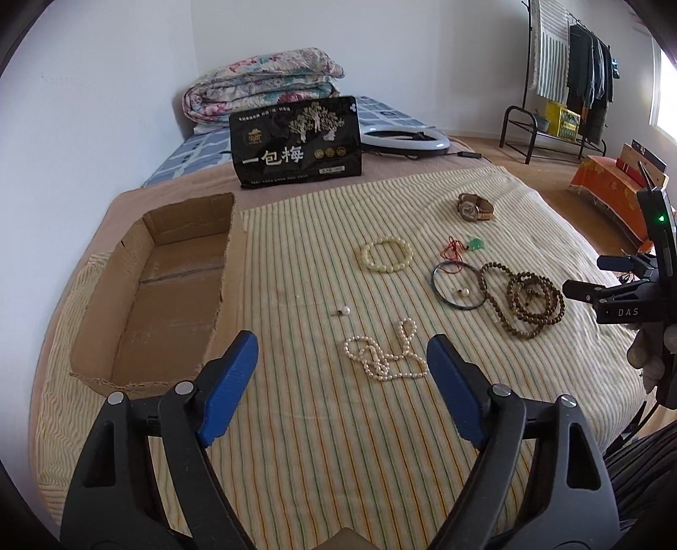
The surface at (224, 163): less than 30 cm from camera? no
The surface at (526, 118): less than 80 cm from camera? no
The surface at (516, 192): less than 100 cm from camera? yes
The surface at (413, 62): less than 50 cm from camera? no
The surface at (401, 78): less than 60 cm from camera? no
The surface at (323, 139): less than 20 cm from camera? no
